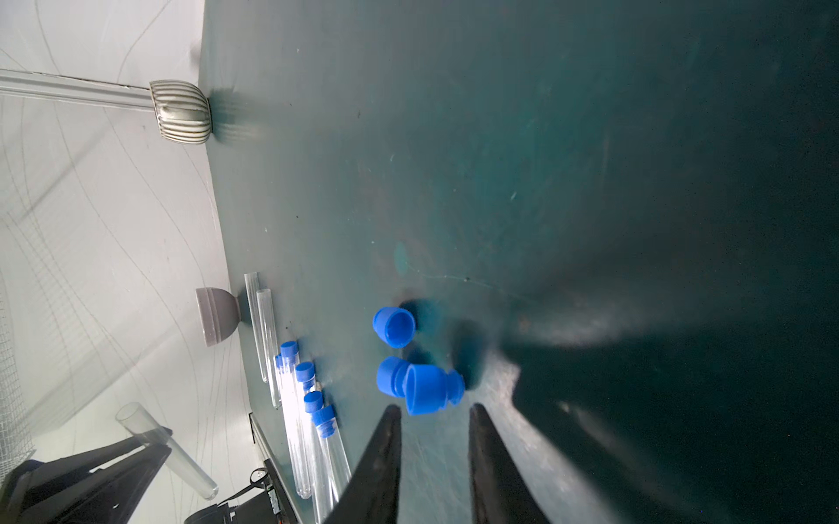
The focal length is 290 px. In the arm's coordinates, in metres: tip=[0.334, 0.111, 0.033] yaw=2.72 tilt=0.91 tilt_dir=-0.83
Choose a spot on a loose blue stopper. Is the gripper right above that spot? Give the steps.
Loose blue stopper: pixel (431, 390)
Spot straight below the gripper: (479, 393)
Offset right in the image ≈ -0.007 m
Offset up in the image ≈ 0.004 m
Image right, in the arm's axes = (cos(yaw), sin(yaw)) = (cos(2.72), sin(2.72)) = (-0.912, 0.409)
Image up, in the arm's axes = (-sin(yaw), cos(yaw)) = (-0.409, -0.912)
Move = offset right × image right + offset up × image up = -0.007 × (-0.912, 0.409) + 0.004 × (-0.409, -0.912) = (0.005, -0.007) m
Goal = tip + move = (0.334, 0.111) + (0.005, -0.007) = (0.339, 0.104) m
Distance to move = √(0.005² + (-0.007)²) = 0.009 m
Lined up (within 0.02 m)? 0.009 < 0.02, so yes
